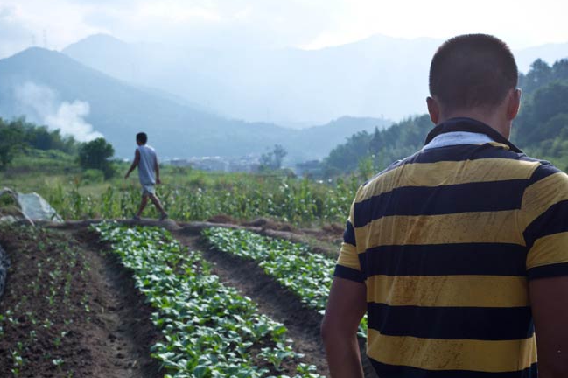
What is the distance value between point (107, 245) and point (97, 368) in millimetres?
5674

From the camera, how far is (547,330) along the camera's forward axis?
117cm

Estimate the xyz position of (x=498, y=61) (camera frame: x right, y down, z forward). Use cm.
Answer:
(63, -38, 144)

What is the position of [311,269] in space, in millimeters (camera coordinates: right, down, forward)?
(426, 1270, 7646)

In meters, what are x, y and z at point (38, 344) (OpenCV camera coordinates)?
(-2.60, 1.65, 5.20)

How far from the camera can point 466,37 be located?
150cm

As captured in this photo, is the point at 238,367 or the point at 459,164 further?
the point at 238,367

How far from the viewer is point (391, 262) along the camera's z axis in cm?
140

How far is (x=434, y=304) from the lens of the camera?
1.29 meters

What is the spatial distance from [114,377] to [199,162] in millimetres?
69369

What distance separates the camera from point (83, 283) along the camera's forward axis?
757 centimetres

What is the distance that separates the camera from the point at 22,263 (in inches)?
334

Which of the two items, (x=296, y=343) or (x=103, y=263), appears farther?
(x=103, y=263)

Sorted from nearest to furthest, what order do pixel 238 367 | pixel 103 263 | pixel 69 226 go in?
1. pixel 238 367
2. pixel 103 263
3. pixel 69 226

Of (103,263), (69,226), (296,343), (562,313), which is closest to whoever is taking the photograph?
(562,313)

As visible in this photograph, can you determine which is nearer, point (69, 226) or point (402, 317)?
point (402, 317)

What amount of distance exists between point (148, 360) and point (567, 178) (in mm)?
4802

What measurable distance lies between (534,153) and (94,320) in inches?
1110

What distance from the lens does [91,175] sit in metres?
31.9

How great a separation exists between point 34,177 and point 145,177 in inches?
940

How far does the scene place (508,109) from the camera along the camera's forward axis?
4.87 feet

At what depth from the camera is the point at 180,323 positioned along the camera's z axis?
5463 millimetres

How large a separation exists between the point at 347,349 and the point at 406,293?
35 centimetres
